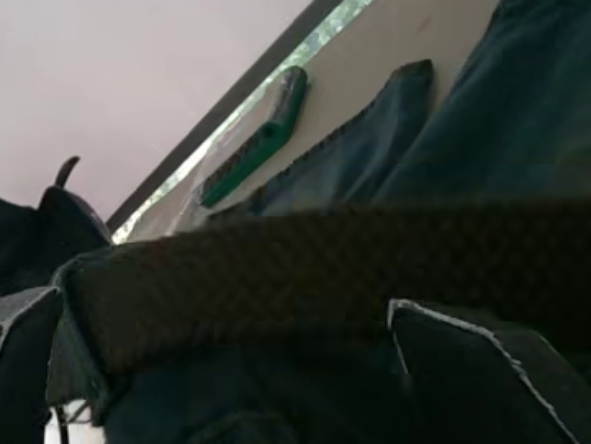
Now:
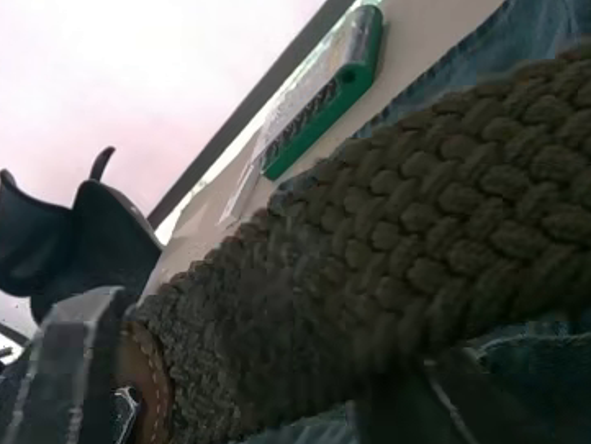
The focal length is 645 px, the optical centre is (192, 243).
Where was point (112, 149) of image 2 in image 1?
[76, 159]
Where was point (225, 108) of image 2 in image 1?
[180, 130]
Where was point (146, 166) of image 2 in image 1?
[108, 175]
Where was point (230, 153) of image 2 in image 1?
[183, 170]
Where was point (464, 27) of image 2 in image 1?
[351, 109]
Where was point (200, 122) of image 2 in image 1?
[158, 140]
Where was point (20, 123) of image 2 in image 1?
out of view
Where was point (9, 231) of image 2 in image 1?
out of view
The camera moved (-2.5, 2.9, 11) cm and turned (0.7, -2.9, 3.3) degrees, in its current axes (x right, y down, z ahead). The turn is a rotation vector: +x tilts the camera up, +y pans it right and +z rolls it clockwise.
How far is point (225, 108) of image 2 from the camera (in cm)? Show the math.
Same point in image 1: (180, 130)
Lens distortion: small
With the camera's turn undone = (180, 130) rotated by (-0.7, 2.9, -3.3) degrees = (206, 138)
Disparity in y = 138 - 108 = 30 px
Pixels from centre = 138 - 243 = -105 px
Depth = (focal length · move down - pixels from centre · move ahead) / disparity = (645 · 2.9 - (-105) · 11) / 30 = (1870.5 - (-1155)) / 30 = 3025.5 / 30 = 100.8 cm
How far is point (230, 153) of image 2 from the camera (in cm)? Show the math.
Same point in image 1: (183, 170)
Lens distortion: small
With the camera's turn undone = (183, 170) rotated by (-0.7, 2.9, -3.3) degrees = (212, 178)
Disparity in y = 178 - 153 = 25 px
Pixels from centre = 178 - 243 = -65 px
Depth = (focal length · move down - pixels from centre · move ahead) / disparity = (645 · 2.9 - (-65) · 11) / 25 = (1870.5 - (-715)) / 25 = 2585.5 / 25 = 103.4 cm
